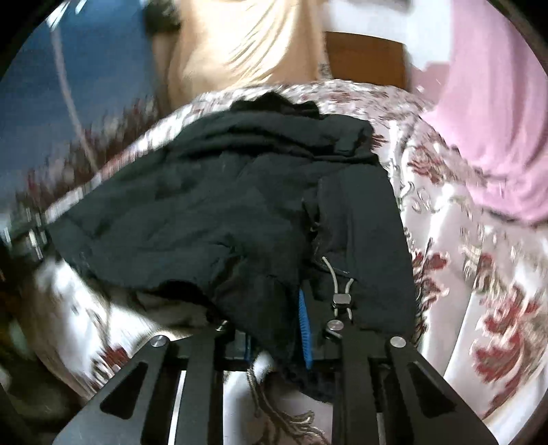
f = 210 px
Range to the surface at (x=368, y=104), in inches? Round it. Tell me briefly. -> The distance from the camera to the surface at (x=368, y=104) is 28 in.
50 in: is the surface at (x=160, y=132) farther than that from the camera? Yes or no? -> No.
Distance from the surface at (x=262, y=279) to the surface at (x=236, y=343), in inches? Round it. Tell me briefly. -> The real-world distance between the surface at (x=236, y=343) and the surface at (x=262, y=279) is approximately 2 in.
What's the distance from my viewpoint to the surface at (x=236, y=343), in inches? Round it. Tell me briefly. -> Relative to the camera, the surface at (x=236, y=343) sits at a depth of 3 in.
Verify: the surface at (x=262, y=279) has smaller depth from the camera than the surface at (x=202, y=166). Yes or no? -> Yes.
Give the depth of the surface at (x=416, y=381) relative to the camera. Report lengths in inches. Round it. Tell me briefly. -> The distance between the lens and the surface at (x=416, y=381) is 2 in.
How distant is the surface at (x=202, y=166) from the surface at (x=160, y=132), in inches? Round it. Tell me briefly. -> Measured in 3D, the distance from the surface at (x=160, y=132) to the surface at (x=202, y=166) is 16 in.
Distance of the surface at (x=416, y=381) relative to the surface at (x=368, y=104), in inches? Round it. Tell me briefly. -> The surface at (x=368, y=104) and the surface at (x=416, y=381) sit about 38 in from each other.
